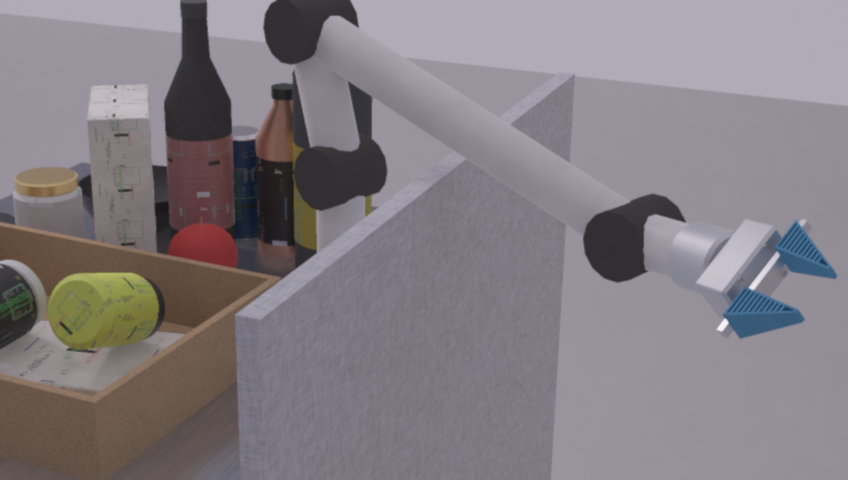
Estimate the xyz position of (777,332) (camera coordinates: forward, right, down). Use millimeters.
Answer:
(3506, 914, 239)

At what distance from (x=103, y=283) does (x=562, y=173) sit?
1.421ft

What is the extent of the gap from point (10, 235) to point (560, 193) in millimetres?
641

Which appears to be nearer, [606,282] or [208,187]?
[208,187]

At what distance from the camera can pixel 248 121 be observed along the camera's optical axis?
208.04 inches

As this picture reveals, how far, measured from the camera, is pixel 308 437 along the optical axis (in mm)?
1048

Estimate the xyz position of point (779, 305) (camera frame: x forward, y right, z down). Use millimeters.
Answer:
(1007, 264, 49)

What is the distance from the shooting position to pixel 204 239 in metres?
1.475

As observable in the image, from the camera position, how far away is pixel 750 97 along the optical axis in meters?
5.786

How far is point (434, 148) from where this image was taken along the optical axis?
16.374 ft

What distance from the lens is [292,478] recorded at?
1.031 meters

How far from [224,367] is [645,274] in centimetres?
271.6

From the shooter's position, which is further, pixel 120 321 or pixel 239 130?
pixel 239 130

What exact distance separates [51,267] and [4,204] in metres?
0.343

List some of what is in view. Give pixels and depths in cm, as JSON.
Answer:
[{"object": "box", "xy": [122, 166], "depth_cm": 142.4}, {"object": "bottle", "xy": [198, 132], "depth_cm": 152.1}]

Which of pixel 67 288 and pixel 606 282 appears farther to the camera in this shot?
pixel 606 282

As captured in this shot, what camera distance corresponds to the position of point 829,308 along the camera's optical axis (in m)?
3.660

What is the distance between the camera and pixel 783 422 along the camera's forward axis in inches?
119.92
